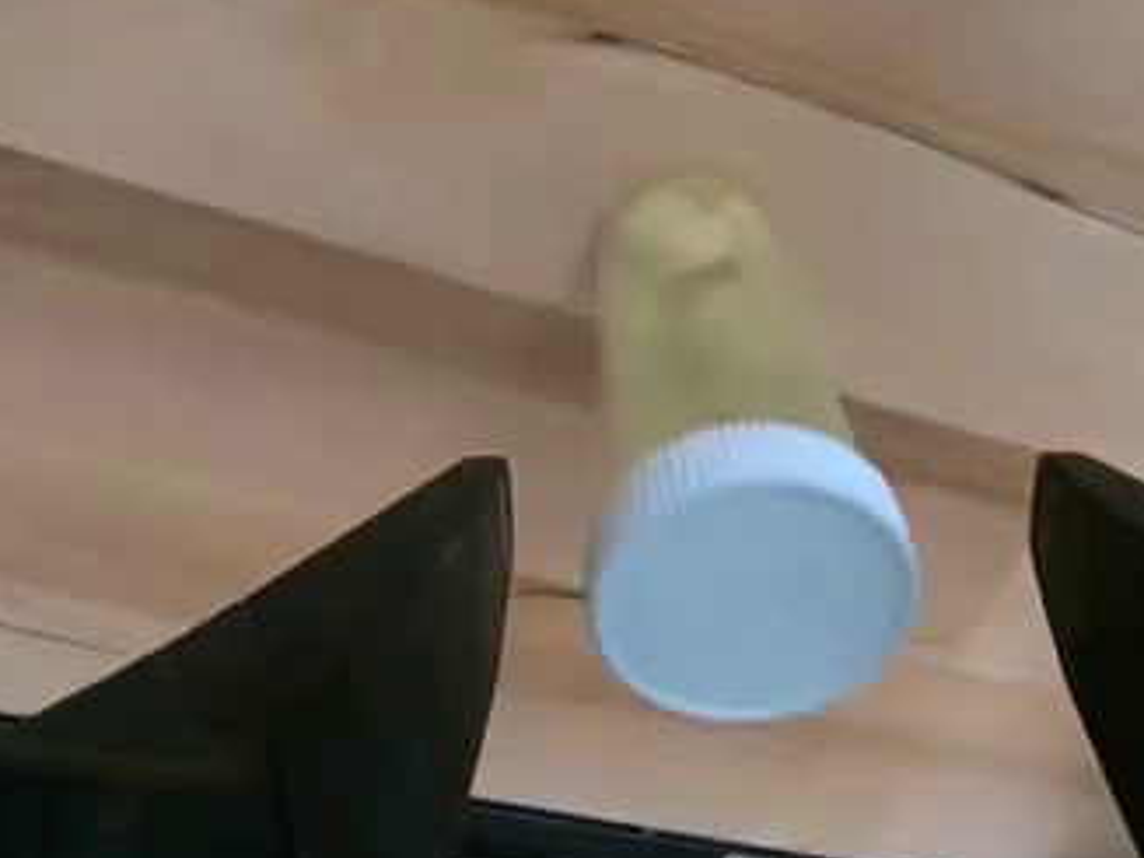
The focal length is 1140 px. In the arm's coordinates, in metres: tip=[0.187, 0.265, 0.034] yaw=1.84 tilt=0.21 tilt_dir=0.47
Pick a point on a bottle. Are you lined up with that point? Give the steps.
Bottle: pixel (711, 376)
Spot straight below the gripper: (791, 496)
Gap right in the image ≈ -0.007 m
Gap up in the image ≈ 0.014 m
Image right, in the arm's axes = (cos(yaw), sin(yaw)) = (cos(1.84), sin(1.84)) = (-0.266, 0.964)
Image up, in the arm's axes = (-sin(yaw), cos(yaw)) = (-0.964, -0.266)
Move = gap right × image right + gap up × image up = -0.007 × (-0.266, 0.964) + 0.014 × (-0.964, -0.266) = (-0.012, -0.010) m
New position = tip + move = (0.187, 0.265) + (-0.012, -0.010) = (0.175, 0.255) m
Distance to move = √((-0.012)² + (-0.010)²) = 0.016 m
Lined up (within 0.02 m)? 0.016 < 0.02, so yes
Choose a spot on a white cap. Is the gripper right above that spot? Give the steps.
White cap: pixel (757, 576)
Spot straight below the gripper: (791, 496)
Gap right in the image ≈ -0.005 m
Gap up in the image ≈ 0.009 m (measured in the arm's xy plane; from this camera angle, the point appears below the landing spot)
Image right, in the arm's axes = (cos(yaw), sin(yaw)) = (cos(1.84), sin(1.84)) = (-0.266, 0.964)
Image up, in the arm's axes = (-sin(yaw), cos(yaw)) = (-0.964, -0.266)
Move = gap right × image right + gap up × image up = -0.005 × (-0.266, 0.964) + 0.009 × (-0.964, -0.266) = (-0.007, -0.007) m
New position = tip + move = (0.187, 0.265) + (-0.007, -0.007) = (0.180, 0.258) m
Distance to move = √((-0.007)² + (-0.007)²) = 0.010 m
Lined up (within 0.02 m)? 0.010 < 0.02, so yes
